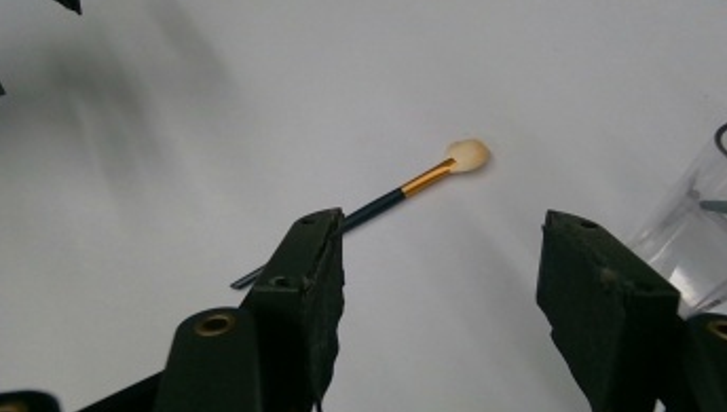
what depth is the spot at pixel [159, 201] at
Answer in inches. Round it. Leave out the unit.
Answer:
12
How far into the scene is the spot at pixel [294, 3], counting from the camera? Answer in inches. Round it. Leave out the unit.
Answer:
14
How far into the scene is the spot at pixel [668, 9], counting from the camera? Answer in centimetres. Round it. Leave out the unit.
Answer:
29
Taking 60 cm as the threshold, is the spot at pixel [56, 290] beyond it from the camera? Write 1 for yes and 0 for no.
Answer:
0
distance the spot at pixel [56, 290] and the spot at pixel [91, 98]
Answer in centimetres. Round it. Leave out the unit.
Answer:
15
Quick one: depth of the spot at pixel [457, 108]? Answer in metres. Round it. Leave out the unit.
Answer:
0.29
